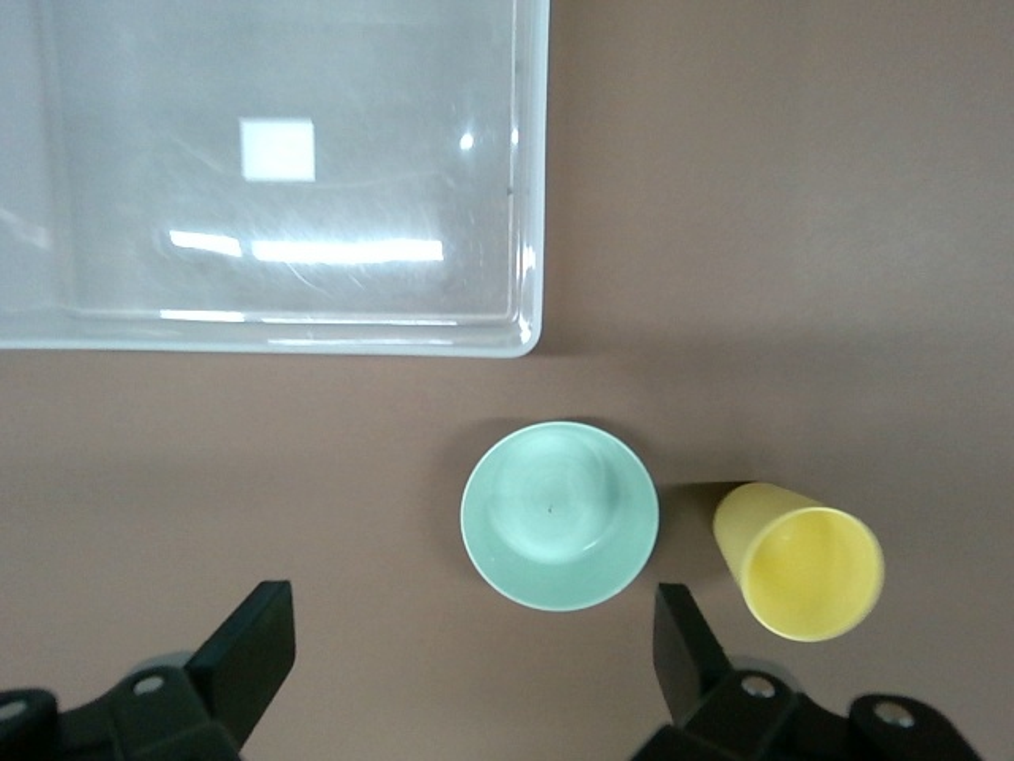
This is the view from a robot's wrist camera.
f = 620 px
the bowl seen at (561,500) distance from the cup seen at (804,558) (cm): 15.8
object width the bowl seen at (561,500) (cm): 12.1
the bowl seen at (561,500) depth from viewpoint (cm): 41.0
